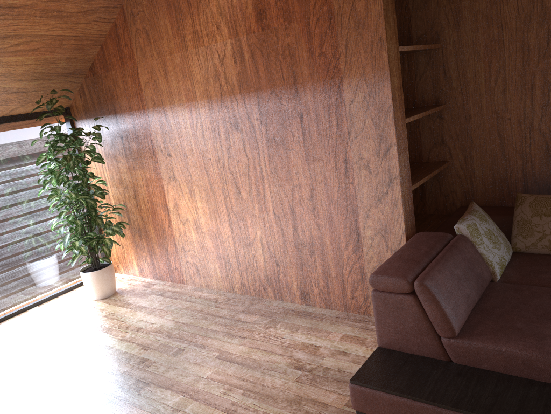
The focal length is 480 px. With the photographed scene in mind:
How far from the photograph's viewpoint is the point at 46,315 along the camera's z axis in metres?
3.77

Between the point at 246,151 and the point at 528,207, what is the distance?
173 centimetres

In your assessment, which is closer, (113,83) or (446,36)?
(446,36)

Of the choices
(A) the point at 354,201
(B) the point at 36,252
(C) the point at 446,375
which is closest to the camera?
(C) the point at 446,375

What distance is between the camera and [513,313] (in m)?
2.10

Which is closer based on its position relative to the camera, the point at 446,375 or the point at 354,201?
the point at 446,375

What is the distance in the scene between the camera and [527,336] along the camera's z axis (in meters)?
1.92

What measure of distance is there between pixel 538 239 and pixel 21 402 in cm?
298

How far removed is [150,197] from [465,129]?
7.96ft

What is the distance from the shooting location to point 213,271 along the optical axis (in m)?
3.68

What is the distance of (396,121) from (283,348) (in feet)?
4.62

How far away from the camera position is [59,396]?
2.61 m

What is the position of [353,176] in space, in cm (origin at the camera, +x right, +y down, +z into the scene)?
(40, -19, 272)

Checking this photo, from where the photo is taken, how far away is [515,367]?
1.89 meters

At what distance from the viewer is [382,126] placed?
99.6 inches

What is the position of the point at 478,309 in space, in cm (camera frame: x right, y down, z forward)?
(89, 46, 218)

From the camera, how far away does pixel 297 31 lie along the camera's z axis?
8.73 ft

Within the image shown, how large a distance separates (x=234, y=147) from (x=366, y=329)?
4.68ft

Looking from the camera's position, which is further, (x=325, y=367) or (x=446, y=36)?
(x=446, y=36)

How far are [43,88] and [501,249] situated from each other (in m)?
3.47

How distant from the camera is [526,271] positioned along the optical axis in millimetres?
2481

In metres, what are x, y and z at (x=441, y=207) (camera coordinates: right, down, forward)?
(1.11, -0.02, 3.35)

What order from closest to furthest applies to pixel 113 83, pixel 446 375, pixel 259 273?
pixel 446 375 < pixel 259 273 < pixel 113 83
